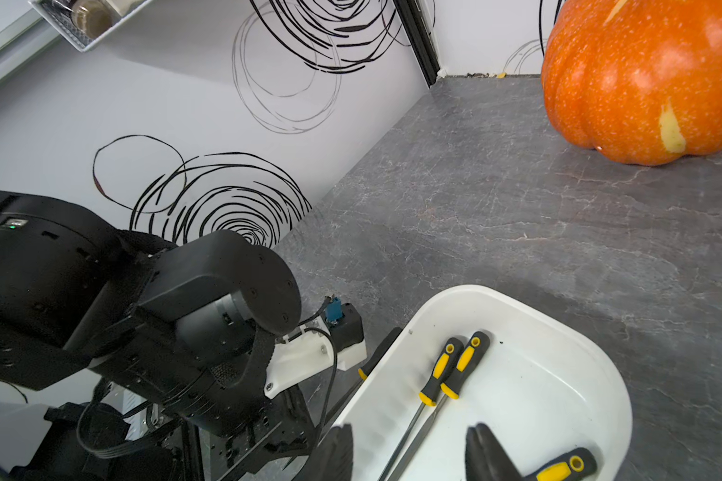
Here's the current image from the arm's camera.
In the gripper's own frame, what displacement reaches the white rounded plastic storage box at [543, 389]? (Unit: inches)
right 4.3, down 4.4 and forward 4.8
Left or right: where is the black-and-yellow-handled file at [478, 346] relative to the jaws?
right
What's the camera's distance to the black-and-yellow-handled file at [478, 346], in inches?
11.2
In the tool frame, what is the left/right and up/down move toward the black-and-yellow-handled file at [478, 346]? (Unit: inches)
right 2.4 and down 4.1
